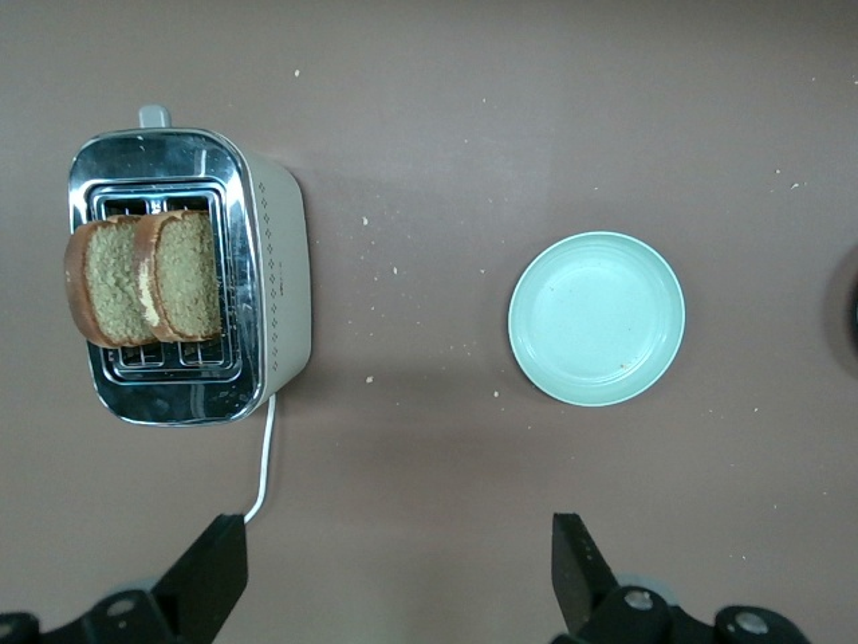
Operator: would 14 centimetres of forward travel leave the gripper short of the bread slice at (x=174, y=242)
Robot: Yes
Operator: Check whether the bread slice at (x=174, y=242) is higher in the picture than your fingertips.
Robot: Yes
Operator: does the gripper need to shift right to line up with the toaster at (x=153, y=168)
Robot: No
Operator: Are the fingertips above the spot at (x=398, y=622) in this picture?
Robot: Yes
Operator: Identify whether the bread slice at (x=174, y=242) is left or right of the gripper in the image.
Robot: Left
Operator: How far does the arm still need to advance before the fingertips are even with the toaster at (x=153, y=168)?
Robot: Approximately 0.264 metres
